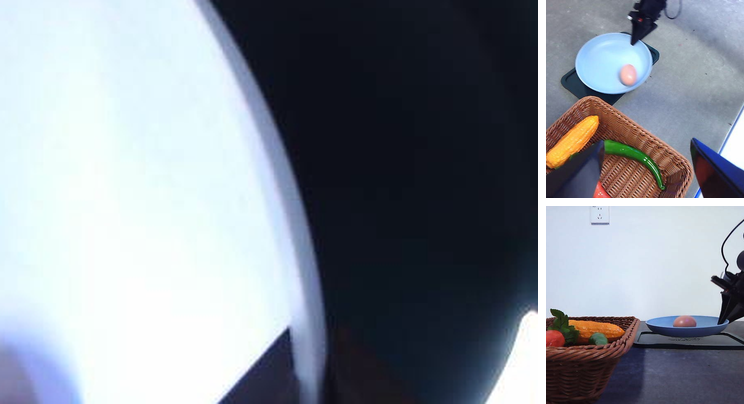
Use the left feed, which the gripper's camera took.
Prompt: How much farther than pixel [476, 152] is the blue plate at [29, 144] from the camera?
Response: Depth difference is 1.4 inches.

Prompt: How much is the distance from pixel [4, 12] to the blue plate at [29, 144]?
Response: approx 1.2 inches

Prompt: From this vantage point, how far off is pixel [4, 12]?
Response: Approximately 6.4 inches.

